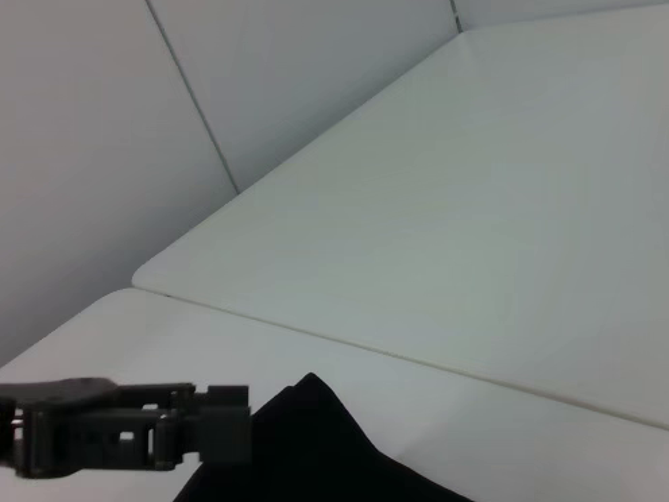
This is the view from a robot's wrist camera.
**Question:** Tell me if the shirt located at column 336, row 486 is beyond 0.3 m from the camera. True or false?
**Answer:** true

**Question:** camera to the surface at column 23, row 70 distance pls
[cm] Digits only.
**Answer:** 75.0

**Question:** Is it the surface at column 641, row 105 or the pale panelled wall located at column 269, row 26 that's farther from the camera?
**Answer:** pale panelled wall located at column 269, row 26

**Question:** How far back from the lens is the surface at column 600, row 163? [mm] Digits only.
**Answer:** 635

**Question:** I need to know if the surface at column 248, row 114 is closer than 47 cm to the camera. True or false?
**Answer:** false

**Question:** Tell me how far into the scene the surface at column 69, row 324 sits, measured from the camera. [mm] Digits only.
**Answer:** 743

